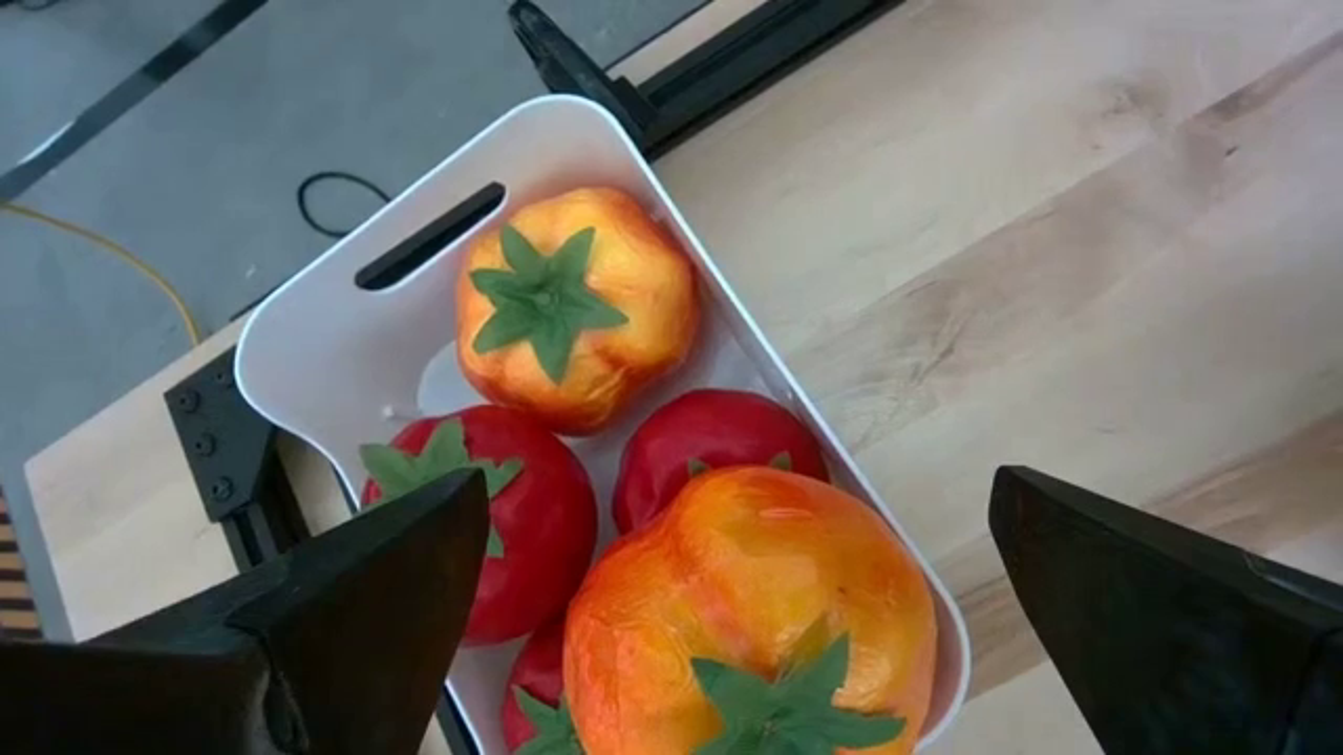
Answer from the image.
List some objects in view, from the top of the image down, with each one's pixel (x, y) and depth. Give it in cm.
- orange tomato: [582, 300]; 19.5 cm
- white plastic bin: [332, 363]; 22.7 cm
- red tomato: [708, 426]; 18.7 cm
- red tomato: [544, 521]; 18.6 cm
- orange tomato: [750, 569]; 12.9 cm
- red tomato: [538, 667]; 19.3 cm

